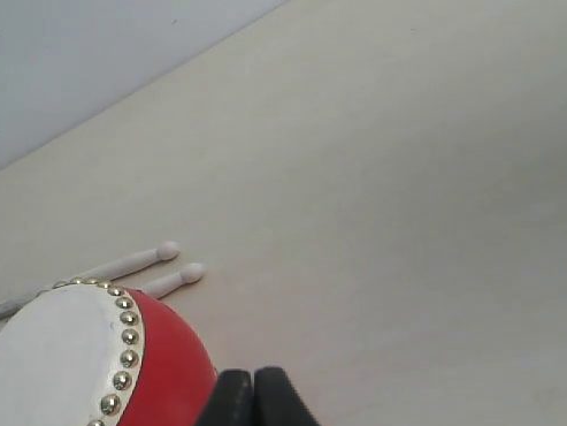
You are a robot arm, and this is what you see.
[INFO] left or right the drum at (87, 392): left
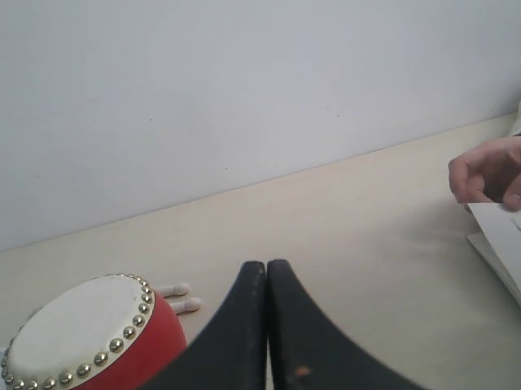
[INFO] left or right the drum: left
